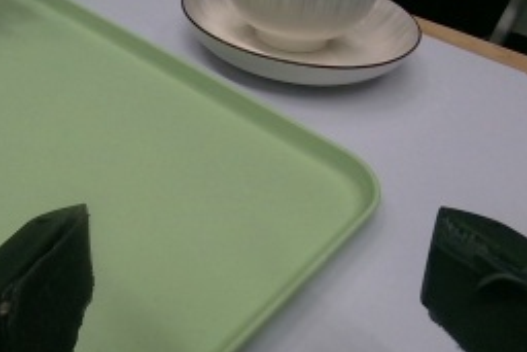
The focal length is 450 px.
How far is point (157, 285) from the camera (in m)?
0.190
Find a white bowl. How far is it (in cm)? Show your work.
Position in the image: (303, 3)
Endpoints: (237, 8), (371, 8)
Apparent size = 371 - 237 = 134 px
Actual size: about 9.1 cm
Distance = focal length * actual size / apparent size = 450 * 9.1 / 134 = 30.6 cm
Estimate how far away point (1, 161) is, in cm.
23.5
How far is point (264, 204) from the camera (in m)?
0.228
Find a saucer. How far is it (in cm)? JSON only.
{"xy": [215, 19], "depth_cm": 35.9}
